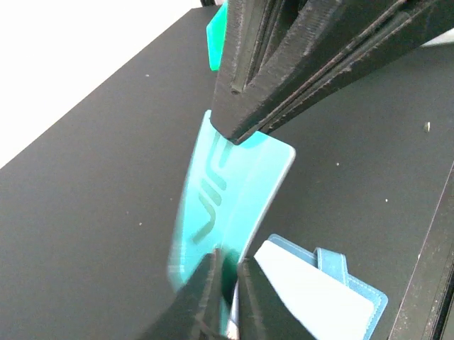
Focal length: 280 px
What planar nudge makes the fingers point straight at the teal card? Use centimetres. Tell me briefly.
0.2 centimetres right and 2.6 centimetres up, roughly.
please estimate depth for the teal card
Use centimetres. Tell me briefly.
Estimated at 9.8 centimetres.
